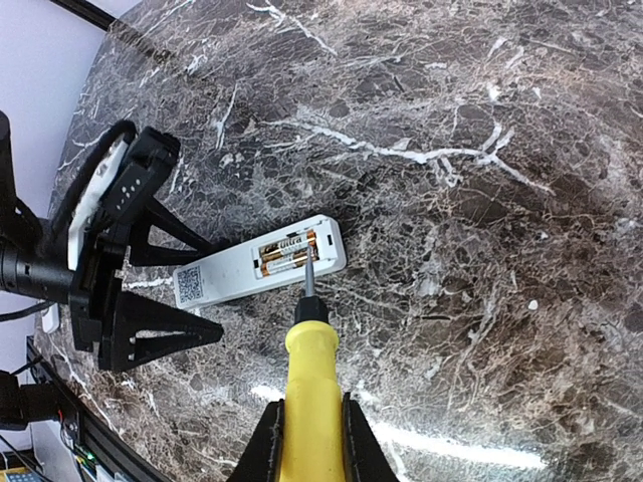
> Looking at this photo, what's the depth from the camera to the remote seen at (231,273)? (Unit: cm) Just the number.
24.7
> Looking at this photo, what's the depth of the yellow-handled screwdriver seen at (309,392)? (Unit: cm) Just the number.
9.0
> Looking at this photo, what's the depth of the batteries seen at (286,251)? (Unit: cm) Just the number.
22.9
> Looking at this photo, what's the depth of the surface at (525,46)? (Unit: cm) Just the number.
18.4
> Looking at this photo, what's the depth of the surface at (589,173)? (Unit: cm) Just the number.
15.9
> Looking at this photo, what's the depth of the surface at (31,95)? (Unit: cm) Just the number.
48.8
